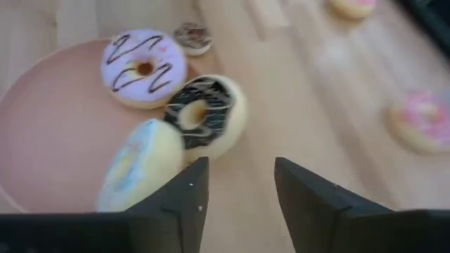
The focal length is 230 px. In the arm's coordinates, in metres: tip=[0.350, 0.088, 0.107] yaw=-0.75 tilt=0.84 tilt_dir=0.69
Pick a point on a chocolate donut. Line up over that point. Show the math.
Chocolate donut: pixel (207, 107)
Spot straight below the gripper: (215, 206)
Gap right in the image ≈ -0.017 m
Gap up in the image ≈ 0.071 m
Image right, in the arm's axes = (cos(yaw), sin(yaw)) = (cos(-0.75), sin(-0.75)) = (0.732, -0.682)
Image up, in the arm's axes = (-sin(yaw), cos(yaw)) = (0.682, 0.732)
Move = gap right × image right + gap up × image up = -0.017 × (0.732, -0.682) + 0.071 × (0.682, 0.732) = (0.036, 0.064) m
Target = tip + move = (0.350, 0.088) + (0.036, 0.064) = (0.386, 0.152) m
Distance to move = √(0.036² + 0.064²) = 0.073 m
Lined up before moving (within 0.02 m)? 0.073 ≥ 0.02, so no
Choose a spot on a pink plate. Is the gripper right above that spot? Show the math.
Pink plate: pixel (66, 125)
Spot straight below the gripper: (215, 206)
Gap right in the image ≈ -0.148 m
Gap up in the image ≈ 0.068 m
Image right, in the arm's axes = (cos(yaw), sin(yaw)) = (cos(-0.75), sin(-0.75)) = (0.732, -0.682)
Image up, in the arm's axes = (-sin(yaw), cos(yaw)) = (0.682, 0.732)
Move = gap right × image right + gap up × image up = -0.148 × (0.732, -0.682) + 0.068 × (0.682, 0.732) = (-0.062, 0.151) m
Target = tip + move = (0.350, 0.088) + (-0.062, 0.151) = (0.288, 0.239) m
Distance to move = √((-0.062)² + 0.151²) = 0.163 m
Lined up (within 0.02 m)? 0.163 ≥ 0.02, so no
